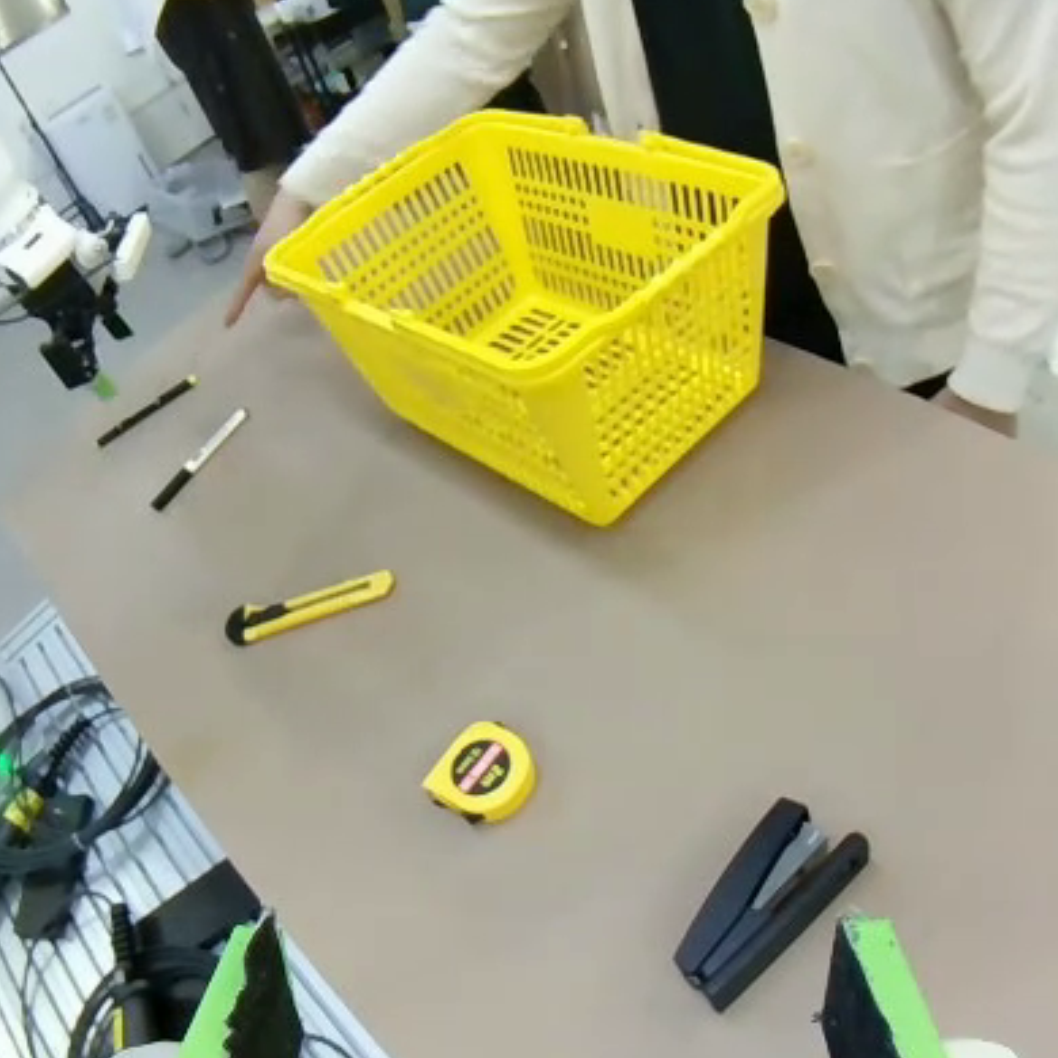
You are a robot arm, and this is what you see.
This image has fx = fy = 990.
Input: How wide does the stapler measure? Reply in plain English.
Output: A grasp on the stapler requires a jaw opening of about 0.051 meters.
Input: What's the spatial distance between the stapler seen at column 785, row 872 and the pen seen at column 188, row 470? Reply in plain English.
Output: A straight line from the stapler seen at column 785, row 872 to the pen seen at column 188, row 470 would be 0.691 meters long.
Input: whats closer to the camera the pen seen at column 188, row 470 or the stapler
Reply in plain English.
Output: Checking the pen seen at column 188, row 470 against the stapler, the one with less depth is the stapler.
